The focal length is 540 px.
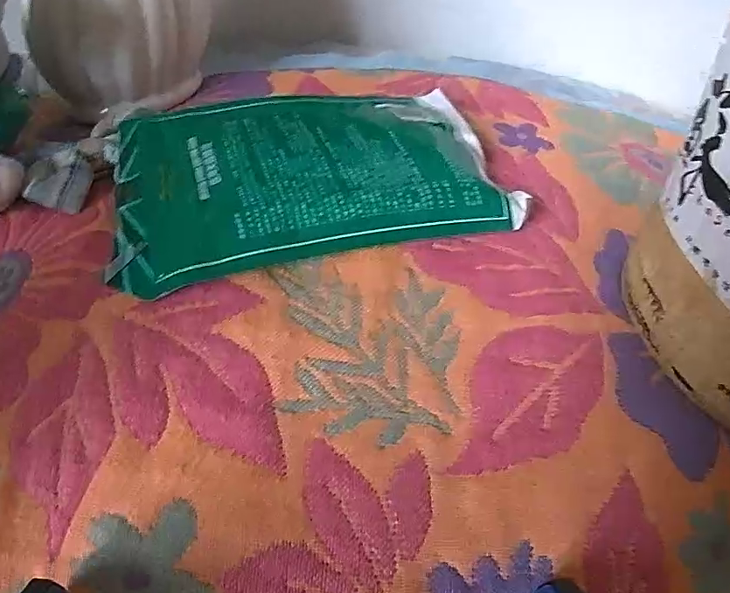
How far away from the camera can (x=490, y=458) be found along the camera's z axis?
124 mm

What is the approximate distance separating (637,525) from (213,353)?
11.9 centimetres

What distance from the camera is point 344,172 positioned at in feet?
0.589

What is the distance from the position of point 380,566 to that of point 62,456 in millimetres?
81

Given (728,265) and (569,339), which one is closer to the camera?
(728,265)

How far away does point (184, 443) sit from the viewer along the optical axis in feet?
0.390

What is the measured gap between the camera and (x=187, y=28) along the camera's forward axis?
220mm

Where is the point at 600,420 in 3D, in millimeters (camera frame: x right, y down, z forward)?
(65, 30, 135)

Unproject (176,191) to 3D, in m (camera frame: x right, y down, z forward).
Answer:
(-0.060, -0.037, 0.169)

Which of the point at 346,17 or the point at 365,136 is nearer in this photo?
the point at 365,136

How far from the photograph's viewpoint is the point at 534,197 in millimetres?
204

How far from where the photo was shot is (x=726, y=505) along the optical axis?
0.393 ft

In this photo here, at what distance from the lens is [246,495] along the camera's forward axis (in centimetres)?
11.1

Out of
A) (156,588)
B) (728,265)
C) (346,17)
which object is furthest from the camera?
(346,17)

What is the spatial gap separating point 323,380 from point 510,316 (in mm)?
60

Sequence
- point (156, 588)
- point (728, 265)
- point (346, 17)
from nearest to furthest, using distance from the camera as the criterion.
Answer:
point (156, 588) → point (728, 265) → point (346, 17)

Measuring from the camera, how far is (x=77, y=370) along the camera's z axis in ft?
0.429

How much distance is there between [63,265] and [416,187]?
12.0 cm

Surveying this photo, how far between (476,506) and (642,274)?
0.098m

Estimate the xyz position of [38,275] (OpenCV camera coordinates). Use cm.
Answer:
(-10.7, -1.2, 15.6)

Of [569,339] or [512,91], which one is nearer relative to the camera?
[569,339]

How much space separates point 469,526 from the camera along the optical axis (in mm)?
111

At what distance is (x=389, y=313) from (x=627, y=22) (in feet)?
1.025
